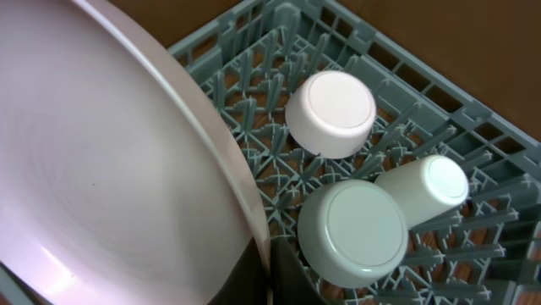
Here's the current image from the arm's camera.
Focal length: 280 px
### Suppose the camera sits at the origin with axes x right, y down, z forward. Where, in inches, is the white cup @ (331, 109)?
3.0, -2.0, 13.1

